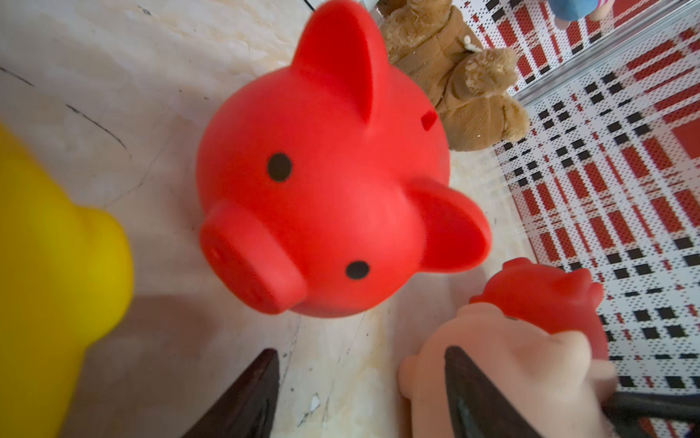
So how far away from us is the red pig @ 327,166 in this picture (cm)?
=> ~7.4 cm
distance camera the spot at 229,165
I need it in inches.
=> ~3.2 in
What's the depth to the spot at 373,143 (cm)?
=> ~7.6 cm
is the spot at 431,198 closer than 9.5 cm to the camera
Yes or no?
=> yes
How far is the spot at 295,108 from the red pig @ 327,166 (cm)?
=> ~1.9 cm
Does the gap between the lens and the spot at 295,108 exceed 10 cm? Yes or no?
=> no
